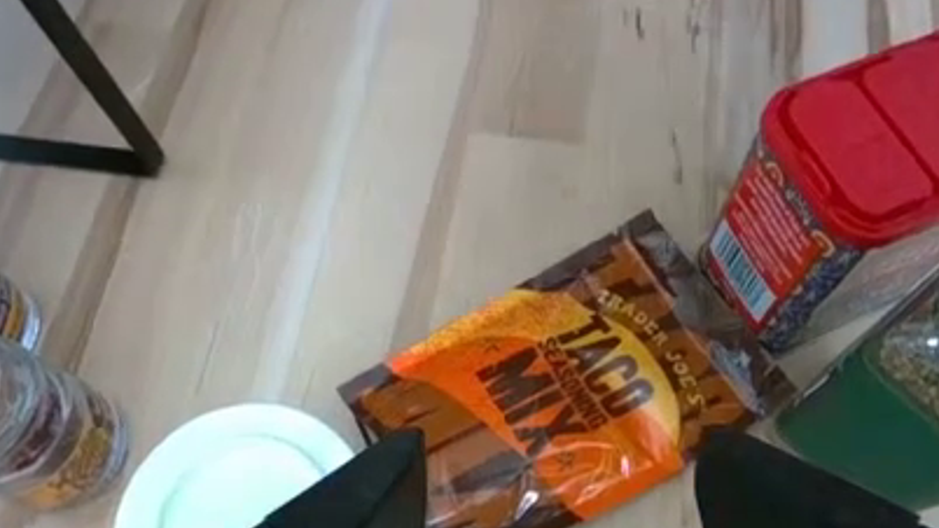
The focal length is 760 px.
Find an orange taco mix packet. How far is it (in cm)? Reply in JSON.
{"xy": [552, 393], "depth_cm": 22.9}
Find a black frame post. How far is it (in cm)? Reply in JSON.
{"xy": [59, 33], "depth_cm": 22.0}
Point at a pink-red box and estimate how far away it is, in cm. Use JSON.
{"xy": [879, 171], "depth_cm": 18.0}
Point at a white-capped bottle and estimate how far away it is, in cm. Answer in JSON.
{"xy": [237, 498], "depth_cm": 12.9}
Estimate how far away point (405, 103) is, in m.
0.294
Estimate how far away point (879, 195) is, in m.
0.178
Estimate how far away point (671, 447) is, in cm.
23.2
